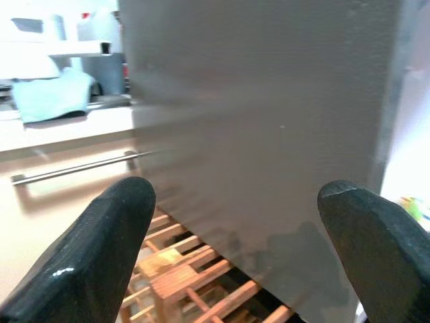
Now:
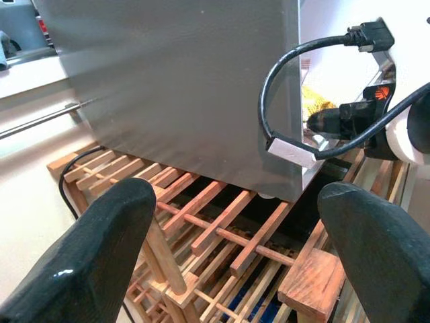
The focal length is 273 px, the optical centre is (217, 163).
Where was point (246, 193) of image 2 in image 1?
[285, 310]
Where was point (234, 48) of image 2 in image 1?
[309, 171]
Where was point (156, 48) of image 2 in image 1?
[227, 140]
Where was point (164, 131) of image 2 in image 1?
[212, 211]
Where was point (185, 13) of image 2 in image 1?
[264, 122]
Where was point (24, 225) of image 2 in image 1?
hidden
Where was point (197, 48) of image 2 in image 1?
[269, 156]
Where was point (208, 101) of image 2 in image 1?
[267, 206]
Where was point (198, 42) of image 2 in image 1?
[271, 151]
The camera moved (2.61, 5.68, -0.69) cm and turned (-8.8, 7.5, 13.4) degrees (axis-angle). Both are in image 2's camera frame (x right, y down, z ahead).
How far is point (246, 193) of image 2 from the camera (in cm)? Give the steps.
In image 1: (285, 310)
Lens distortion: small
Without the rotation = (285, 310) rotated by (8.8, -7.5, -13.4) degrees = (270, 243)
Shift in y = 243 - 193 = 50 px
Pixels from centre = 243 - 163 = 80 px
Depth = (focal length * move down - pixels from centre * move ahead) / shift = (273 * 5.68 - 80 * (-0.69)) / 50 = (1550.64 - (-55.2)) / 50 = 1605.84 / 50 = 32.1 cm
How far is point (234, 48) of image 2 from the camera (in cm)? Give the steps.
In image 1: (309, 171)
Lens distortion: small
Without the rotation = (309, 171) rotated by (8.8, -7.5, -13.4) degrees = (266, 113)
Shift in y = 113 - 48 = 65 px
Pixels from centre = 113 - 163 = -50 px
Depth = (focal length * move down - pixels from centre * move ahead) / shift = (273 * 5.68 - (-50) * (-0.69)) / 65 = (1550.64 - 34.5) / 65 = 1516.14 / 65 = 23.3 cm
